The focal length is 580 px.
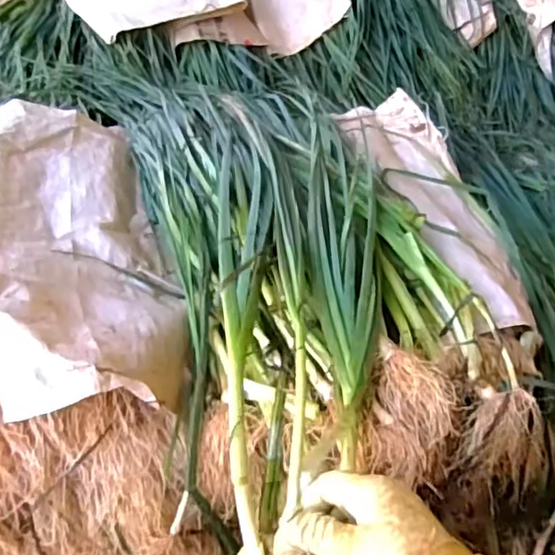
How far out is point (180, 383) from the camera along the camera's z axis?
62.9 centimetres

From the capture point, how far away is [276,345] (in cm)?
61.4

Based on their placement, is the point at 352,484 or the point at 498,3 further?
the point at 498,3

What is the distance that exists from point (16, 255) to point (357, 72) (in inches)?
33.76

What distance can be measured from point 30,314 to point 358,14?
0.971 meters

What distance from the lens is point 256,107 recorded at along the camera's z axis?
0.986 metres

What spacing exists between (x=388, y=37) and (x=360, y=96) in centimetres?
17.3

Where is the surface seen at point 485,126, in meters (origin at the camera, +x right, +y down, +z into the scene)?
(0.475, -0.344, 1.271)

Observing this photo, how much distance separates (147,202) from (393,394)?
0.437 m

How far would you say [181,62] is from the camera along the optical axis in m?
1.171

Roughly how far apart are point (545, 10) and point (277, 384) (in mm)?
1267

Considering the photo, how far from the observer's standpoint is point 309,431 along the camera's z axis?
0.558m

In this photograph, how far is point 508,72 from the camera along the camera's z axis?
1.364 m

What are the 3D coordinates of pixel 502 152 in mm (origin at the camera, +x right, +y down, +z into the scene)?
(485, -269, 1200)

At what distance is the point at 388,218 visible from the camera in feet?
2.334

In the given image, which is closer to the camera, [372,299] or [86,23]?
[372,299]

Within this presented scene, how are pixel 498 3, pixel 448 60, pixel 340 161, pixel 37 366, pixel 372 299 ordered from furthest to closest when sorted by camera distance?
pixel 498 3 > pixel 448 60 > pixel 340 161 > pixel 372 299 > pixel 37 366

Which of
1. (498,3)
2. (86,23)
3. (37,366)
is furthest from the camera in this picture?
(498,3)

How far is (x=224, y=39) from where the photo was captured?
3.928ft

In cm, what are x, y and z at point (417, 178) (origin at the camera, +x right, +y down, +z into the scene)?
(22.0, -15.6, 89.0)

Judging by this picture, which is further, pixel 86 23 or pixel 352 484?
pixel 86 23

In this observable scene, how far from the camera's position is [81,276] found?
2.116 feet

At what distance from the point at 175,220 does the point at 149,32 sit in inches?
24.04
